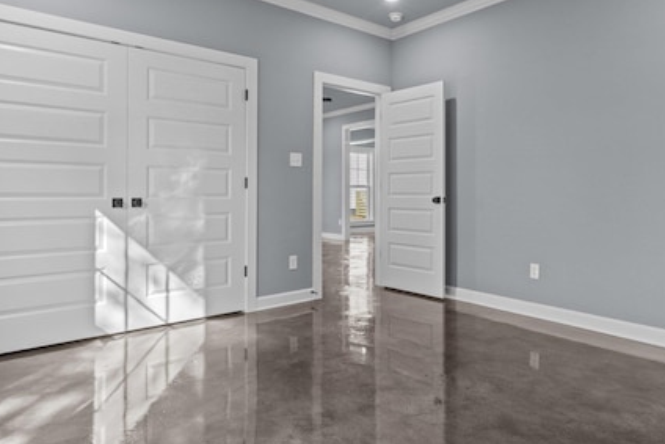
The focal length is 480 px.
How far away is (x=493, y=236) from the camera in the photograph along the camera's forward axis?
4.37m

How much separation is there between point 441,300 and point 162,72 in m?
3.16

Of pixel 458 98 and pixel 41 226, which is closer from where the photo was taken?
pixel 41 226

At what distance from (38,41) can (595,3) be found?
157 inches

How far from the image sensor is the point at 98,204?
3.54 m

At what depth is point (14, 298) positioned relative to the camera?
3.28 meters

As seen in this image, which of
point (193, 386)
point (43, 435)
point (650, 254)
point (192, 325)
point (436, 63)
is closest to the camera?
point (43, 435)

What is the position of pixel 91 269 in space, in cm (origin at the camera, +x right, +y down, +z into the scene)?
(-169, 32, 355)

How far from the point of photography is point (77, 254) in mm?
3492

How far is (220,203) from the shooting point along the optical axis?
411cm

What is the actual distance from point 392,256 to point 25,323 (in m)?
3.21

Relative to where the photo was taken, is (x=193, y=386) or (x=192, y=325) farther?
(x=192, y=325)

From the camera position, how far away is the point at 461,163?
463 centimetres

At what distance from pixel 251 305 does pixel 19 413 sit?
203cm

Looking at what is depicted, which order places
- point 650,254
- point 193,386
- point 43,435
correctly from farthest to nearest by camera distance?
point 650,254
point 193,386
point 43,435

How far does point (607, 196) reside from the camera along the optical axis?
3.52 metres

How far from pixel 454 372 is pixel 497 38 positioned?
3.02 metres

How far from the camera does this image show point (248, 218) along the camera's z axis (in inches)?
168

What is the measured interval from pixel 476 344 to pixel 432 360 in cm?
46

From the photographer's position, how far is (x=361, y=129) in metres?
10.7

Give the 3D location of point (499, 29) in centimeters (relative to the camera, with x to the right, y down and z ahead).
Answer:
(153, -176, 423)

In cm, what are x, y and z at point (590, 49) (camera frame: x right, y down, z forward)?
(201, -134, 358)

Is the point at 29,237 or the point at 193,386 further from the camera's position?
the point at 29,237
